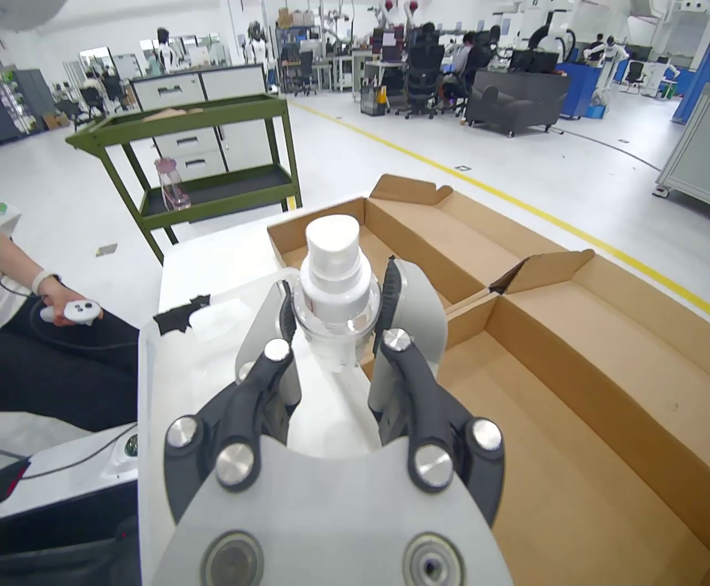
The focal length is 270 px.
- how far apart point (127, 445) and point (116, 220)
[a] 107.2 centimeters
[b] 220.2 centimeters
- b
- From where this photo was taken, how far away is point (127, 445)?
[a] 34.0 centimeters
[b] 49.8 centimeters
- b
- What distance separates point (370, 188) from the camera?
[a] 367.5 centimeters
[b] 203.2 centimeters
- b
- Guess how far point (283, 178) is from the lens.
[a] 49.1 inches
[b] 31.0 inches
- a
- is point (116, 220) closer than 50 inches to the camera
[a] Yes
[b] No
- b
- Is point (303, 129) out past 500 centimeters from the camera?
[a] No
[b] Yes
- a
